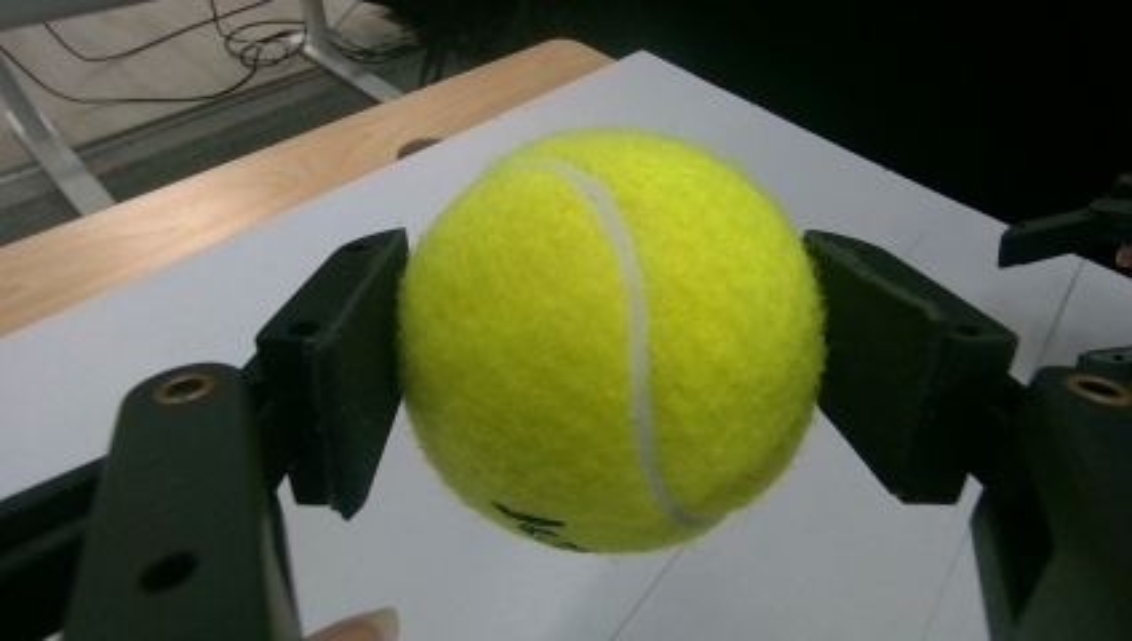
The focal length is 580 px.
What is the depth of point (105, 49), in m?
1.82
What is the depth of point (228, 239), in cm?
33.7
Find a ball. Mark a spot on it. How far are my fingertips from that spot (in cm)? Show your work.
Where the fingertips would meet: pixel (591, 295), depth ~ 10.8 cm
Ball: pixel (607, 343), depth ~ 7.5 cm
Ahead = object depth - fingertip depth = 7.5 - 10.8 = -3.3 cm
Right of the fingertips ~ 0.1 cm
Down from the fingertips ~ 0.8 cm
Straight-line distance = sqrt(ahead**2 + right**2 + down**2) = sqrt((-3.3)**2 + 0.1**2 + 0.8**2) = 3.4 cm
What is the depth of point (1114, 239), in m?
0.29
